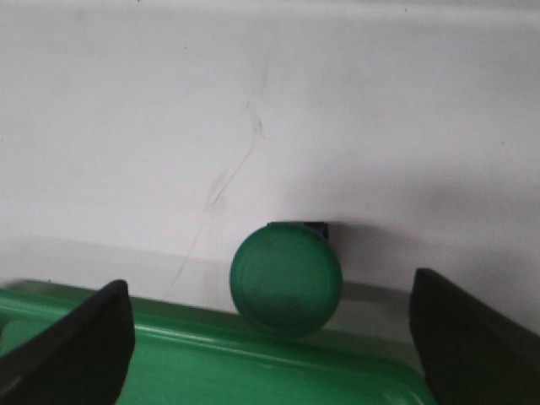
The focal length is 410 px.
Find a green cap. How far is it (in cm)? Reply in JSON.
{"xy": [287, 278], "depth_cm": 14.2}
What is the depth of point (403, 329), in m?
0.207
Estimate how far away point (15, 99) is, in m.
0.247
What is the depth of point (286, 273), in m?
0.143
